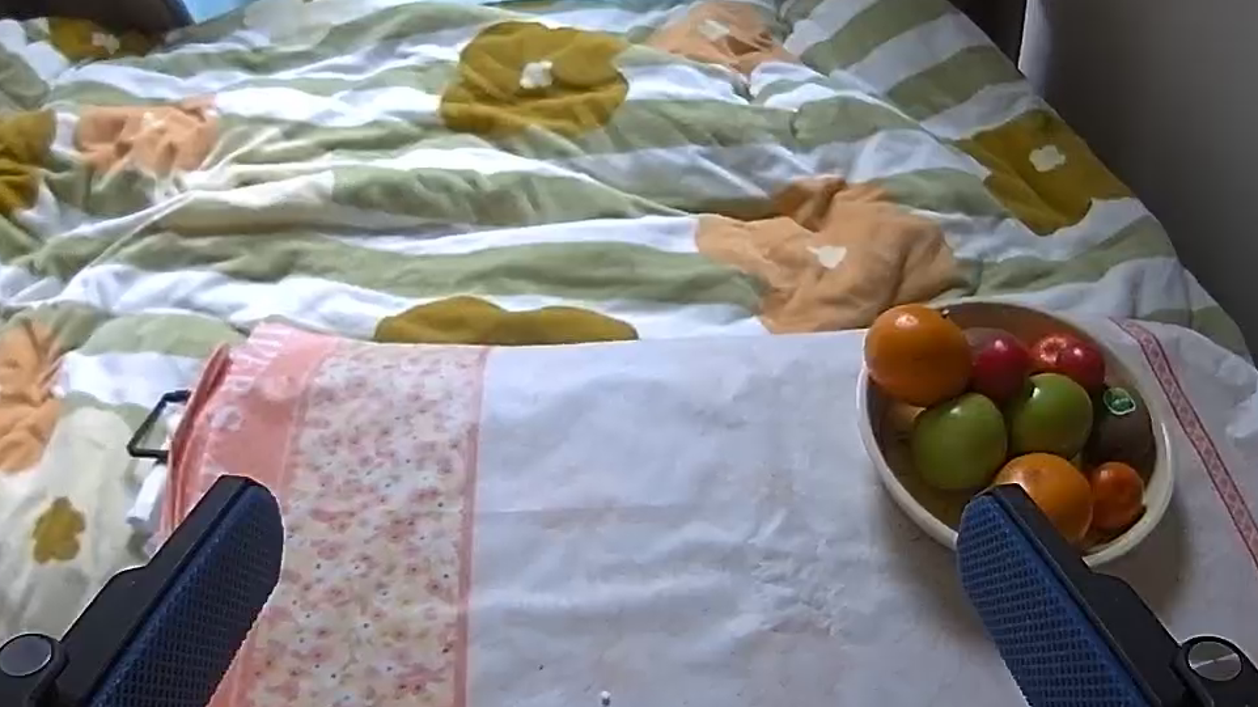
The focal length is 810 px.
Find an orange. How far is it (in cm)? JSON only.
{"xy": [914, 344], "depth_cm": 39.7}
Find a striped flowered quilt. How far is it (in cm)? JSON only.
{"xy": [820, 155], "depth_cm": 95.2}
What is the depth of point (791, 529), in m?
0.393
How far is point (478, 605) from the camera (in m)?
0.360
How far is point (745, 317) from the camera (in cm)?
77.5
